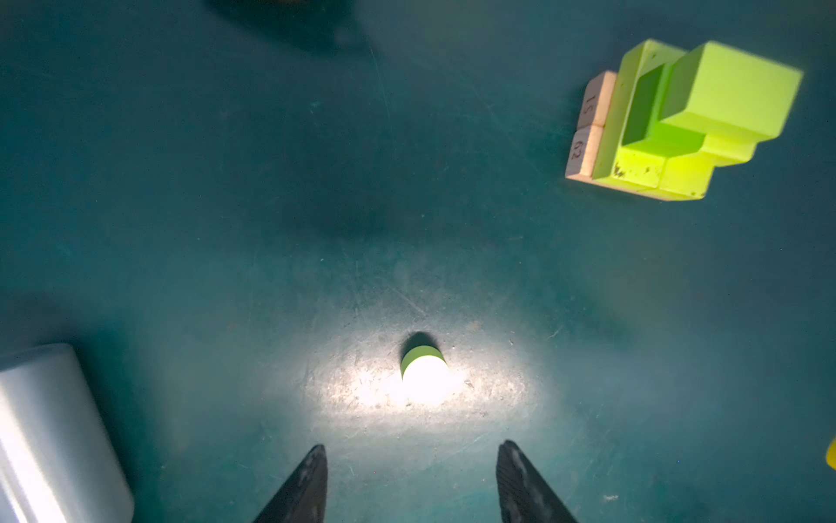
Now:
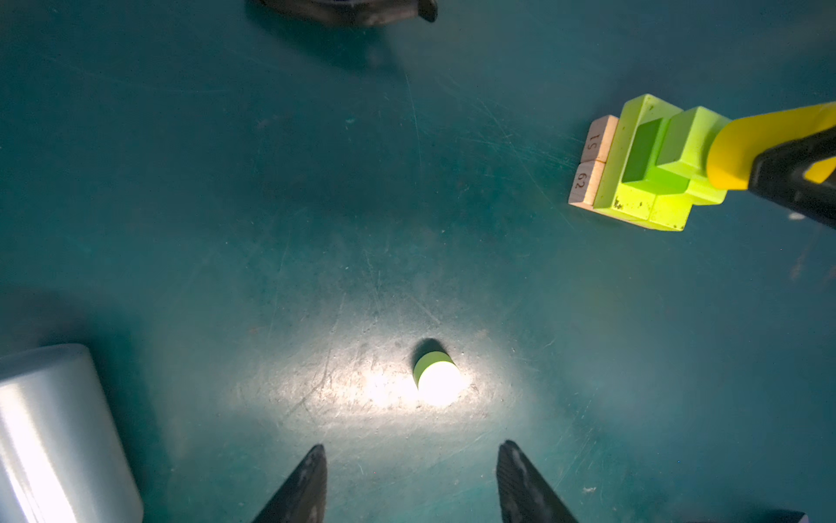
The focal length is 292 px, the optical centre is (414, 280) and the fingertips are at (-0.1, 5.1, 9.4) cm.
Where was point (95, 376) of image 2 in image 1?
[80, 373]
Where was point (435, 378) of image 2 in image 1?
[420, 373]
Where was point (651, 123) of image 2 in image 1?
[652, 73]
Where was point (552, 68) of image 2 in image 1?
[538, 27]
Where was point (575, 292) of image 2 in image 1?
[579, 277]
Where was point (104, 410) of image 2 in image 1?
[89, 407]
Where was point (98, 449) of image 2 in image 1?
[82, 446]
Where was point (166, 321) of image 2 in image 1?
[146, 320]
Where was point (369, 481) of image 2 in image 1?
[360, 482]
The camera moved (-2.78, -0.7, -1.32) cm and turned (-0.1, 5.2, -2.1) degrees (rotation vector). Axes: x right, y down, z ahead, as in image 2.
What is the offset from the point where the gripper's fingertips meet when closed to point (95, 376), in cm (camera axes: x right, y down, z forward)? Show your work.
Same point in image 1: (80, 373)
Lens distortion: small
Without the rotation = (80, 373) rotated by (0.1, -5.2, 2.1) degrees = (8, 369)
Disparity in x = 8 − 95 = -87 px
Pixels from centre = 8 − 414 = -406 px
Depth = (focal length × move right − pixels from centre × move ahead) / disparity = (292 × (-2.78) − (-406) × (-1.32)) / (-87) = (-811.76 − 535.92) / (-87) = -1347.68 / (-87) = 15.5 cm
Right of the camera ≈ -17.0 cm
Down from the camera ≈ 4.7 cm
From the fingertips = (right, down, depth) − fingertips = (-17.0, 4.7, 15.5) − (-0.1, 5.1, 9.4) = (-16.9, -0.4, 6.1) cm
Would closing now pinch that exact spot? no
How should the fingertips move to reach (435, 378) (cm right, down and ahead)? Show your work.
Same point in image 1: (420, 373)
Lens distortion: small
Without the rotation = (420, 373) rotated by (0.1, -5.2, 2.1) degrees = (390, 372)
Disparity in x = 390 − 435 = -45 px
Pixels from centre = 390 − 414 = -24 px
Depth = (focal length × move right − pixels from centre × move ahead) / disparity = (292 × (-2.78) − (-24) × (-1.32)) / (-45) = (-811.76 − 31.68) / (-45) = -843.44 / (-45) = 18.7 cm
Right of the camera ≈ 1.4 cm
Down from the camera ≈ 5.8 cm
From the fingertips = (right, down, depth) − fingertips = (1.4, 5.8, 18.7) − (-0.1, 5.1, 9.4) = (1.5, 0.7, 9.3) cm
Would closing now pinch that exact spot? no
